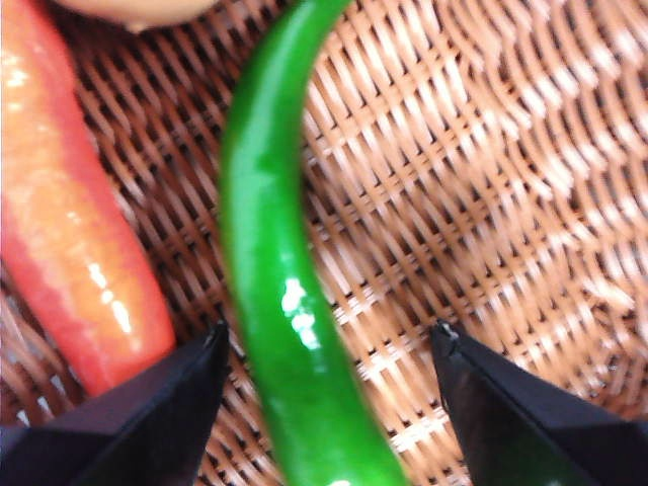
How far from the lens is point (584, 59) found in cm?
12.4

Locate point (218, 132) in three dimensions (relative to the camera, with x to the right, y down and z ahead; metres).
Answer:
(-0.032, -0.031, 0.130)

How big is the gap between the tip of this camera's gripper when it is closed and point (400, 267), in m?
0.029

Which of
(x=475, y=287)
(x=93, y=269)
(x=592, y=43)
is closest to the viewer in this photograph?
(x=93, y=269)

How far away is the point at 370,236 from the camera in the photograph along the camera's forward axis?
5.36 inches

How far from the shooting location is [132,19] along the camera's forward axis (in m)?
0.102

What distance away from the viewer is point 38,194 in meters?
0.097

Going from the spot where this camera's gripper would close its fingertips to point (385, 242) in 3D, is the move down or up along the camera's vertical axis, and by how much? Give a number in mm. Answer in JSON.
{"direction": "up", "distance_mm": 27}

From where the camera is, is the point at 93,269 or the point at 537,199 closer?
the point at 93,269

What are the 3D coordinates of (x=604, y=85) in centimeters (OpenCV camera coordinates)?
(7.3, -4.2, 12.4)

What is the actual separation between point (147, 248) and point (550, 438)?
0.348 ft

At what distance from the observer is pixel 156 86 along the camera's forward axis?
127mm

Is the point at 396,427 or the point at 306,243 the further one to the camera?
the point at 396,427

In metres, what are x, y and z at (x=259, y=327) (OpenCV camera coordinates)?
(-0.016, 0.019, 0.104)

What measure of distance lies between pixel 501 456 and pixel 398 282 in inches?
2.23

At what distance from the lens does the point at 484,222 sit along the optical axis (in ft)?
0.456

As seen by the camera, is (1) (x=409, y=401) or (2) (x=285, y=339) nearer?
(2) (x=285, y=339)

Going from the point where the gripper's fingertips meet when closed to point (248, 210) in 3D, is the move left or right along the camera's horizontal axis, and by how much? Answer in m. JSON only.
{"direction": "left", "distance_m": 0.019}

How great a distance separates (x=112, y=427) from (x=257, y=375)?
0.035 m

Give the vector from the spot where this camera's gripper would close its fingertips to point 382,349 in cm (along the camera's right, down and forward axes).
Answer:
(1.5, 0.5, 0.6)

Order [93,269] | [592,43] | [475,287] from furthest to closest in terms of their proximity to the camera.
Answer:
[475,287] > [592,43] > [93,269]

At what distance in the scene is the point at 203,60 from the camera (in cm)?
12.8

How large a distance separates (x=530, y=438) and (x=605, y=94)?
9.4cm

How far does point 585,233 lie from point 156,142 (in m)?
0.128

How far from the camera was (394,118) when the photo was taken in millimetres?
135

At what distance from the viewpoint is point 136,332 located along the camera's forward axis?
0.101m

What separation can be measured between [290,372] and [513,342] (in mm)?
77
